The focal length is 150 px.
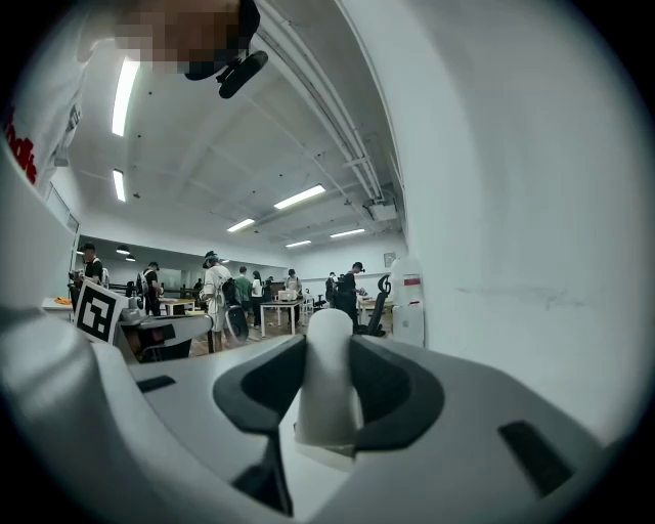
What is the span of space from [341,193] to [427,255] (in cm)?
337.2

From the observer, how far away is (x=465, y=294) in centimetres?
28.0

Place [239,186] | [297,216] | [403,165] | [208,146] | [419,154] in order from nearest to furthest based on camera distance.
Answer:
[419,154] < [403,165] < [208,146] < [239,186] < [297,216]

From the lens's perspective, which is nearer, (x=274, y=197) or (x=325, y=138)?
(x=325, y=138)

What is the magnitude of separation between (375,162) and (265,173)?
7.797 feet

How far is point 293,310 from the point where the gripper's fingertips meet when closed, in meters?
3.311

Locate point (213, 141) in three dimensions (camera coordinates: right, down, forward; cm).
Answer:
(-214.4, -220.8, 204.3)

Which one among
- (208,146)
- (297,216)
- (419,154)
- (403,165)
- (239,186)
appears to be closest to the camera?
(419,154)

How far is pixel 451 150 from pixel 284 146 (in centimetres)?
311.3

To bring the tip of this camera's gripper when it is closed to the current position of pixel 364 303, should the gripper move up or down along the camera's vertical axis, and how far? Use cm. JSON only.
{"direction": "down", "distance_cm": 75.2}

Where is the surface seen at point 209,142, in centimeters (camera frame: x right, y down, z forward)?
(-223.0, -219.9, 202.8)

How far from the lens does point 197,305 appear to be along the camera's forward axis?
352.7 centimetres

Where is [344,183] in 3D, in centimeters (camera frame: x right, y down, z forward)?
(37.1, -184.6, 347.5)

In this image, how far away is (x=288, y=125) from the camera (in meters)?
1.997

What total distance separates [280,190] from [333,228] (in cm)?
230.7

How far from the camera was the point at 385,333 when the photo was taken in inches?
74.20

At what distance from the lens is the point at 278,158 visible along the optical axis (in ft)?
8.778

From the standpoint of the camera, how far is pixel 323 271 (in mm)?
5539

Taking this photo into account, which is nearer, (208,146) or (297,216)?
(208,146)

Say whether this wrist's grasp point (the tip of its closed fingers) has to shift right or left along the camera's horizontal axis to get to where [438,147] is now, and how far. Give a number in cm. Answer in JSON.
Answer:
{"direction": "right", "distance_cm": 26.3}

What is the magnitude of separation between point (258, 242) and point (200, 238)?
6.869 feet

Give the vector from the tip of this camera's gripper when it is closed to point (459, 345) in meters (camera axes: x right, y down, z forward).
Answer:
(0.350, 0.171, 0.199)

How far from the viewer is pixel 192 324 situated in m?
0.161

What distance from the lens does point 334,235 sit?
5.219m

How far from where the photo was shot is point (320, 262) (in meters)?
5.572

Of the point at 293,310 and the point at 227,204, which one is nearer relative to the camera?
the point at 293,310

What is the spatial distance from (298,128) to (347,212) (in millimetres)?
2968
